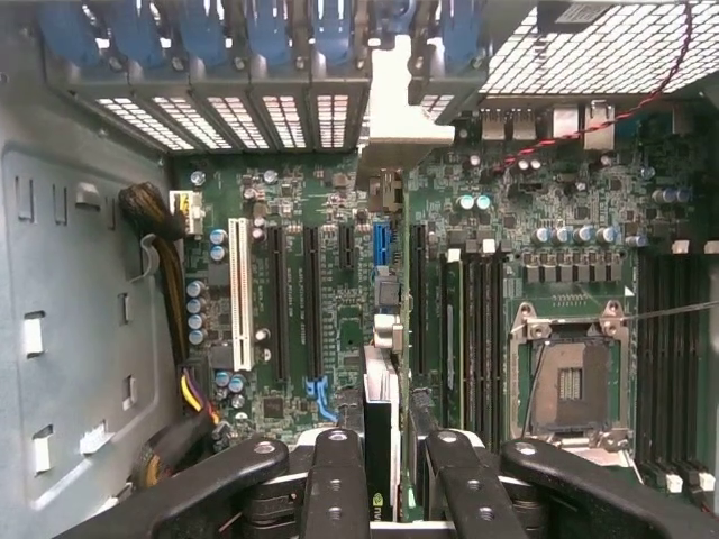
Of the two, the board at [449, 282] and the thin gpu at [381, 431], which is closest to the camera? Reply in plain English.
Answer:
The thin gpu is nearer.
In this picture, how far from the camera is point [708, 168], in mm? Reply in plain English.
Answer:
It's roughly 271 millimetres from the lens.
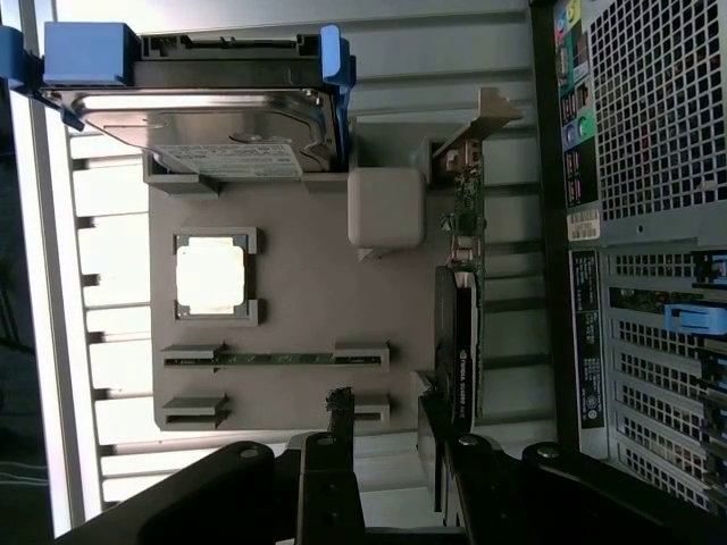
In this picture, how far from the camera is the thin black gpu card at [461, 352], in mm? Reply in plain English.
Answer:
It's roughly 232 millimetres from the lens.
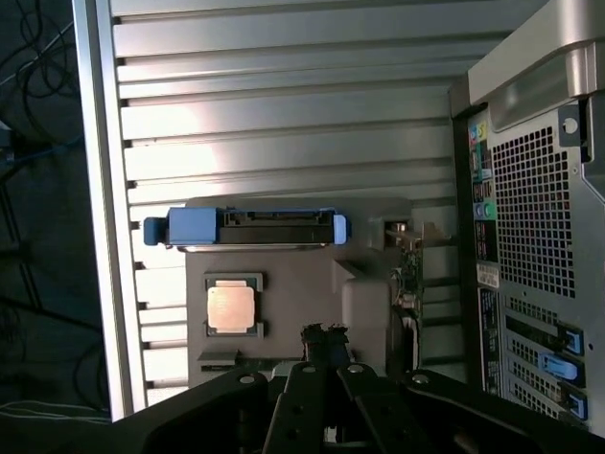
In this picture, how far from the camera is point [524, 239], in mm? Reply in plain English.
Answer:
It's roughly 279 millimetres from the lens.
